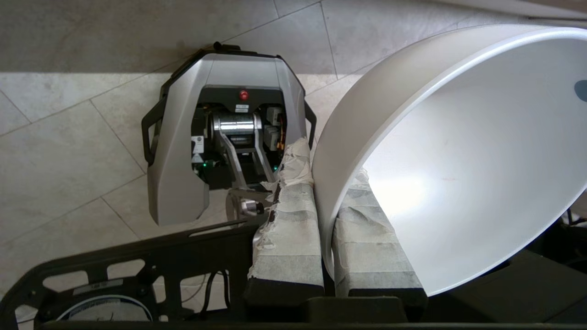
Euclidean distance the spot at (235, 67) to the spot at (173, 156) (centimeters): 33.0
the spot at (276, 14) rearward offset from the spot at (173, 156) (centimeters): 16.1
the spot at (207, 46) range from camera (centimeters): 99.7
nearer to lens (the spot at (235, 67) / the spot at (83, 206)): spot at (235, 67)
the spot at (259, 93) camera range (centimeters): 93.5
